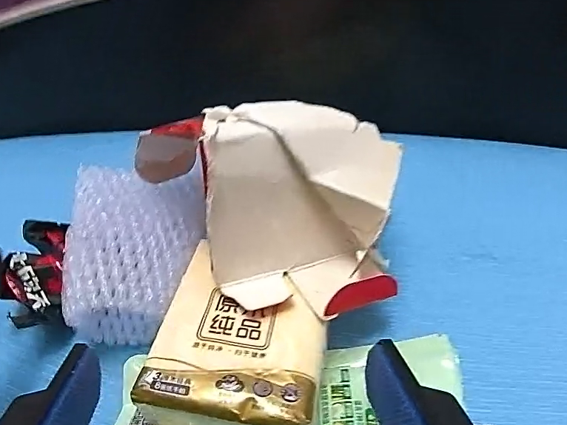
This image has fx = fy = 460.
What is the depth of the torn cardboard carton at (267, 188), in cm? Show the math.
True span ≈ 6.9 cm
Edge pixels: (263, 308), (270, 102)
Apparent span = √((270 − 263)² + (308 − 102)²) = 206 px
Depth = focal length × true span ÷ apparent span = 460 × 6.9 ÷ 206 = 15.4 cm
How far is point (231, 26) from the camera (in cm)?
22.6
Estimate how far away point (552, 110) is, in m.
0.19
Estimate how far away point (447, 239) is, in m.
0.18
